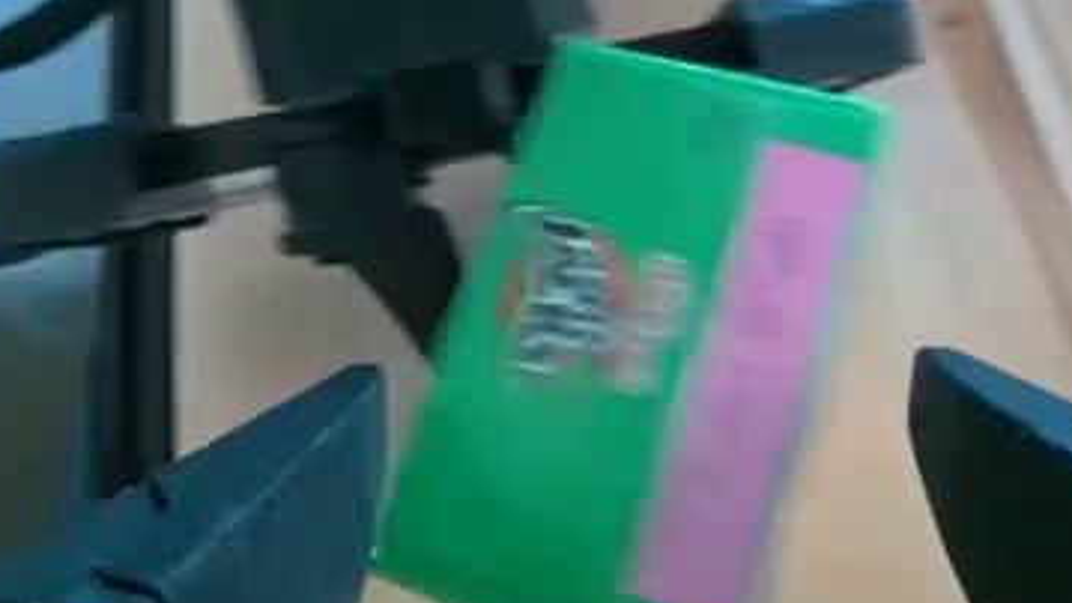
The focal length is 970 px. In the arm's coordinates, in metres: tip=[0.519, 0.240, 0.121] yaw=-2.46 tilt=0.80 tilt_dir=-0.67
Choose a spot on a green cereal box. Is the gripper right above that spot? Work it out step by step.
Green cereal box: at (646, 311)
Where the gripper would land: (658, 396)
Offset right in the image ≈ -0.001 m
Offset up in the image ≈ 0.011 m
Image right, in the arm's axes = (cos(yaw), sin(yaw)) = (cos(-2.46), sin(-2.46)) = (-0.777, -0.630)
Image up, in the arm's axes = (-sin(yaw), cos(yaw)) = (0.630, -0.777)
Move = offset right * image right + offset up * image up = -0.001 * (-0.777, -0.630) + 0.011 * (0.630, -0.777) = (0.008, -0.008) m
New position = tip + move = (0.519, 0.240) + (0.008, -0.008) = (0.527, 0.232) m
Length of the move = sqrt(0.008^2 + (-0.008)^2) = 0.011 m
Lined up (within 0.02 m)? 0.011 < 0.02, so yes
